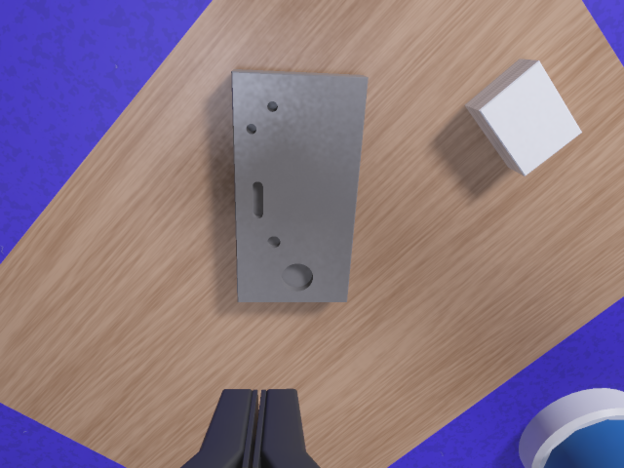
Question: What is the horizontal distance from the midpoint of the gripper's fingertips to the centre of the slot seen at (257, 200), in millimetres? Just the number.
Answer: 11

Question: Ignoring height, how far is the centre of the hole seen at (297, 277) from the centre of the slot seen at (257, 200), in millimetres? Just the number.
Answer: 46

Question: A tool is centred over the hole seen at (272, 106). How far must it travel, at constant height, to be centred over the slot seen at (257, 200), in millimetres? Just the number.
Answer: 44

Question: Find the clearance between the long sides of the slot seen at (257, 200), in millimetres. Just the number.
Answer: 5

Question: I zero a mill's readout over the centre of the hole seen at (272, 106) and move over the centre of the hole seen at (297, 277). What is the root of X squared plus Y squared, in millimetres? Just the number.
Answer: 86

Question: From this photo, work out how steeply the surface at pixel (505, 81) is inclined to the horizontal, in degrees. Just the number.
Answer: 89

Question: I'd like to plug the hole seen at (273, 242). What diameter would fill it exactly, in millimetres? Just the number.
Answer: 6

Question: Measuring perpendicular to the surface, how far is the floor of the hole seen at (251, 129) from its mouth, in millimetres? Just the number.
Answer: 7

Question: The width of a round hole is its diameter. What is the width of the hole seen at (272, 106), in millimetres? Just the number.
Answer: 4

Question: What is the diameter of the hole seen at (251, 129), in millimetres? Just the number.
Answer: 5

